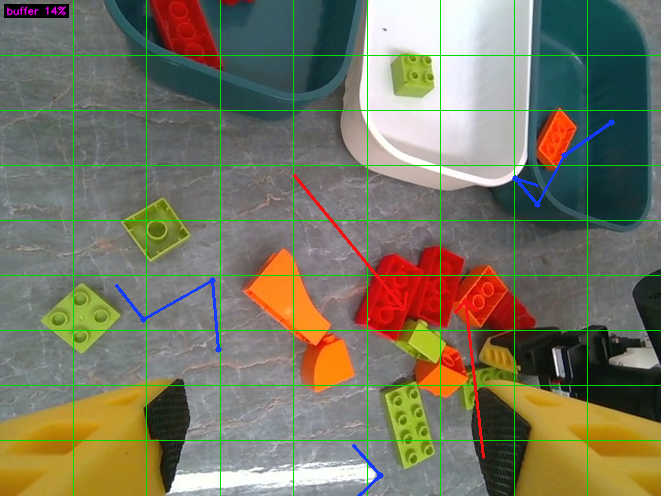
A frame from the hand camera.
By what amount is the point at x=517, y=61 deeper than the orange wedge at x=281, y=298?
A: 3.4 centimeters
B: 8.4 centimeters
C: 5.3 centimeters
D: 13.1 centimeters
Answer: B
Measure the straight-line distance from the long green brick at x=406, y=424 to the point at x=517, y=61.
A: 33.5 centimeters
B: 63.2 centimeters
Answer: A
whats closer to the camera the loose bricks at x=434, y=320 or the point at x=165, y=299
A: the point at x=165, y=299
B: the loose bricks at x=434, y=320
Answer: A
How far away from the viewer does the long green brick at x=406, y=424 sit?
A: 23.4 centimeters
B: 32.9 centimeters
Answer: B
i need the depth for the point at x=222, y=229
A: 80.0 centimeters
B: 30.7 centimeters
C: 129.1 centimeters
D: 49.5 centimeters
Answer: B
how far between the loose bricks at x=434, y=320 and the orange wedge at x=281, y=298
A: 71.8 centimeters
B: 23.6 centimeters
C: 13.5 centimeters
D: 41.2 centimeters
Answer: C
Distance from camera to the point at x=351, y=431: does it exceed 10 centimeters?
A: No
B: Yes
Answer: B
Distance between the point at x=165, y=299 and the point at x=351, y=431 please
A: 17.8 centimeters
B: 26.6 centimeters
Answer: A
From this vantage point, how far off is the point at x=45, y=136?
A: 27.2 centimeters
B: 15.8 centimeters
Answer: A
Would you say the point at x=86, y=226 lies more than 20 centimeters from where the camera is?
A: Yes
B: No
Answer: A
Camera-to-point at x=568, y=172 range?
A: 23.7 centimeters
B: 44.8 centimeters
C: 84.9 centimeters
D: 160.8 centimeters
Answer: B
